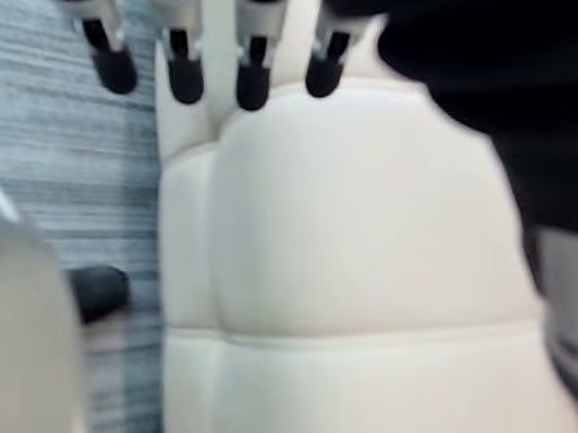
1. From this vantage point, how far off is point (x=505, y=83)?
Roughly 9.3 centimetres.
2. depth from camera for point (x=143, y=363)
Estimated at 56.0 centimetres.
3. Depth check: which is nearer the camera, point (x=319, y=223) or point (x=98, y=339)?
Should be point (x=319, y=223).
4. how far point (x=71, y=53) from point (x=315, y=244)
The distance is about 45.0 centimetres.
